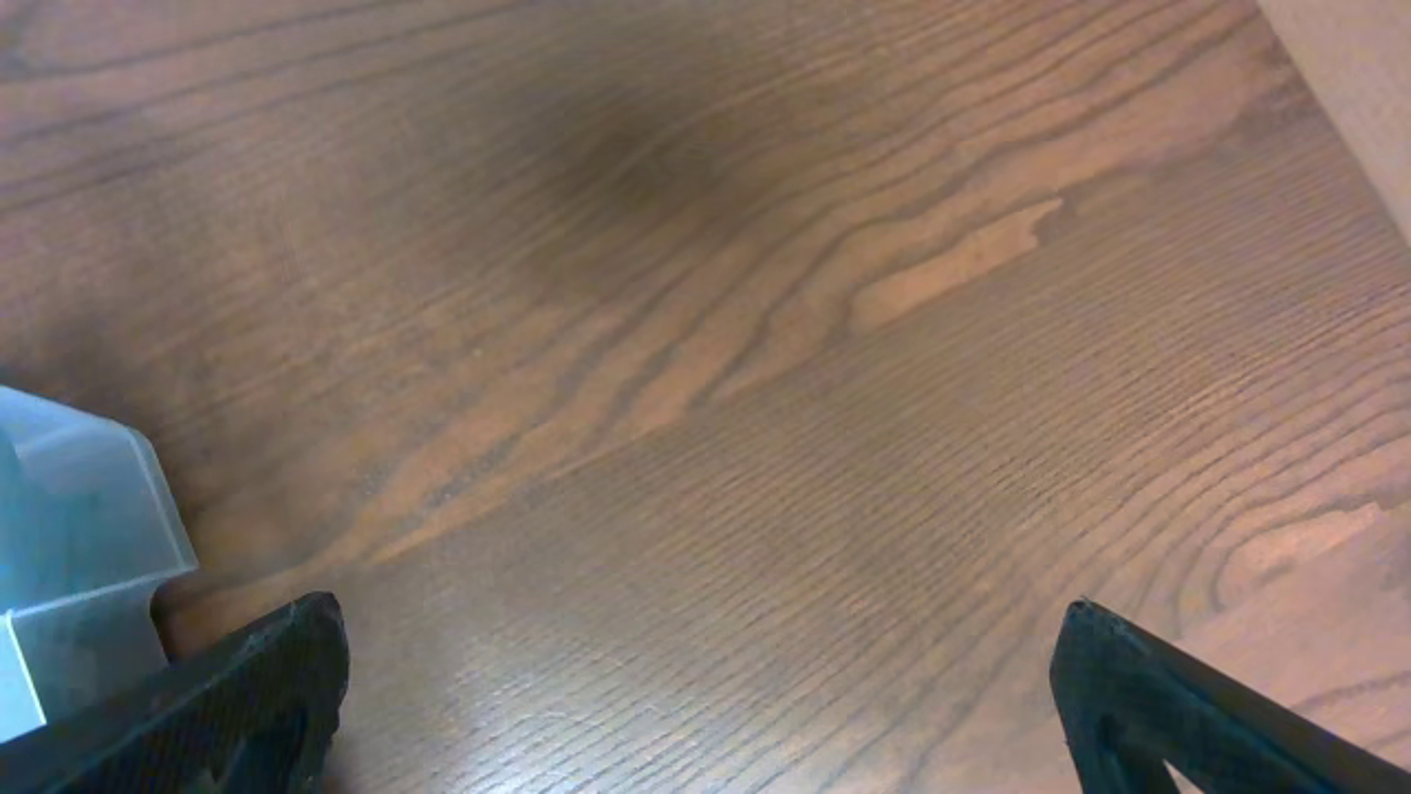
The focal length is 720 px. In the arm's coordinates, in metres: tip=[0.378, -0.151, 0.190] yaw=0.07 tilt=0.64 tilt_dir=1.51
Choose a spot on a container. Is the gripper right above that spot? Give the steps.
Container: pixel (95, 543)
Spot straight below the gripper: (653, 580)
Error right in the image ≈ -0.188 m
Error up in the image ≈ 0.013 m
Image right, in the arm's axes = (cos(yaw), sin(yaw)) = (cos(0.07), sin(0.07)) = (0.998, 0.070)
Image up, in the arm's axes = (-sin(yaw), cos(yaw)) = (-0.070, 0.998)
Move = error right × image right + error up × image up = -0.188 × (0.998, 0.070) + 0.013 × (-0.070, 0.998) = (-0.189, 0.000) m
New position = tip + move = (0.378, -0.151) + (-0.189, 0.000) = (0.189, -0.151) m
Length of the move = √((-0.189)² + 0.000²) = 0.189 m
Lined up (within 0.02 m)? 0.189 ≥ 0.02, so no
